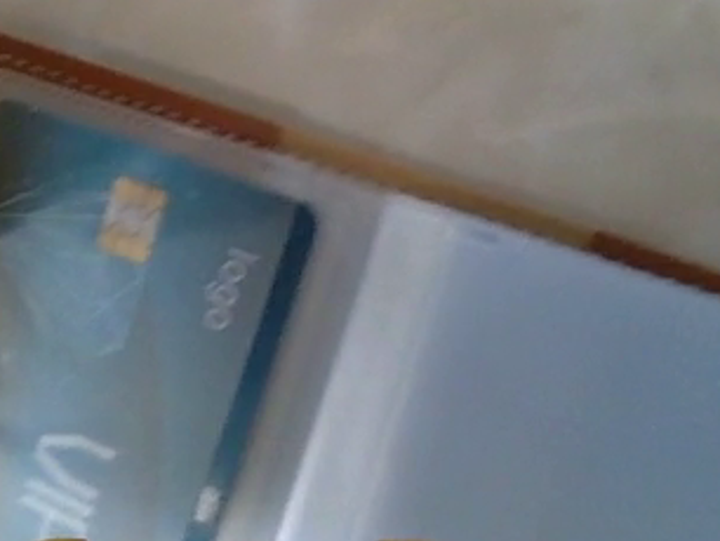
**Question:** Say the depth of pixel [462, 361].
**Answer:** 124 millimetres

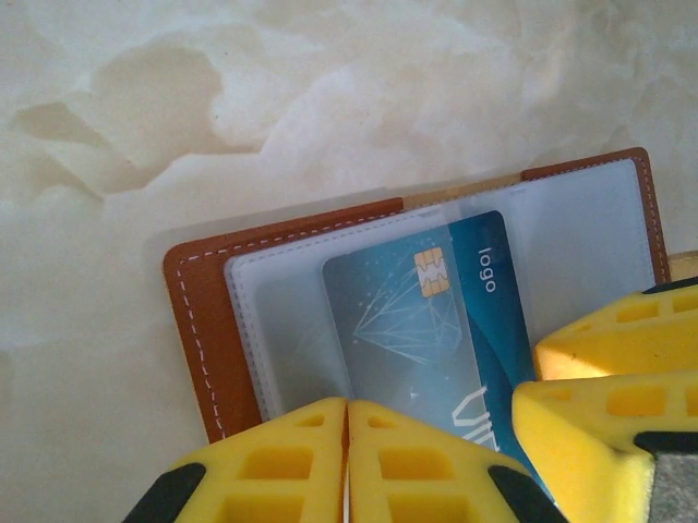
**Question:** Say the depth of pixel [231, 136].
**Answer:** 96 millimetres

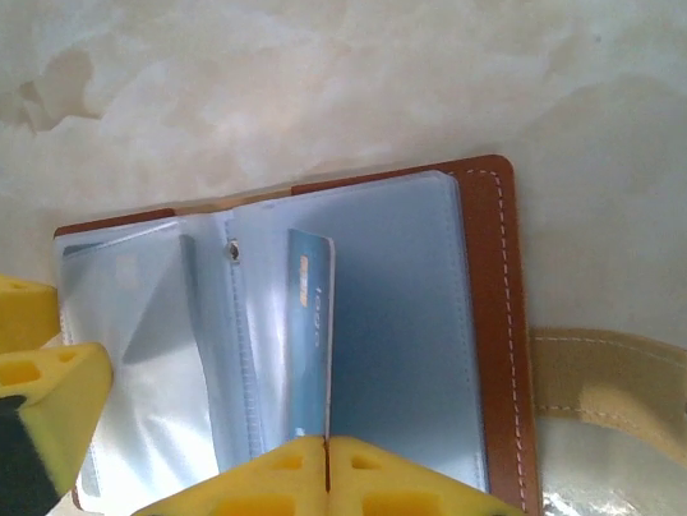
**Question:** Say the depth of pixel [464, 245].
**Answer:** 124 millimetres

